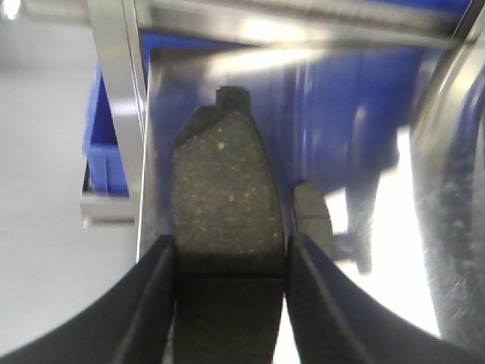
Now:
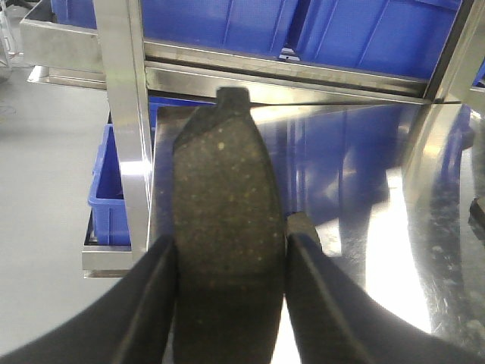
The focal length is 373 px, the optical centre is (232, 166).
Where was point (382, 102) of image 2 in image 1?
[404, 46]
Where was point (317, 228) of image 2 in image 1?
[325, 198]
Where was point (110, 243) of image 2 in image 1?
[108, 190]
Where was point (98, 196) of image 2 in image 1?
[92, 141]
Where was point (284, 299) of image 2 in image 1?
on the gripper
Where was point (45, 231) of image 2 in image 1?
[45, 173]
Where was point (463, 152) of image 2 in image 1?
out of view
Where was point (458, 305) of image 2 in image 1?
[479, 289]
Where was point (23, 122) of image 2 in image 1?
[14, 56]
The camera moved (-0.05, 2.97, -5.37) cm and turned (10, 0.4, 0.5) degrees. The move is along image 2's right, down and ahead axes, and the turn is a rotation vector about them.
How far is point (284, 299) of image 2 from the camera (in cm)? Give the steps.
Match in image 1: it moves with the camera, so can't triangulate
Depth by eye ≈ 11.3 cm
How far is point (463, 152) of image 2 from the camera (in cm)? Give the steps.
Match in image 1: out of view, so can't triangulate
Depth by eye ≈ 60.1 cm
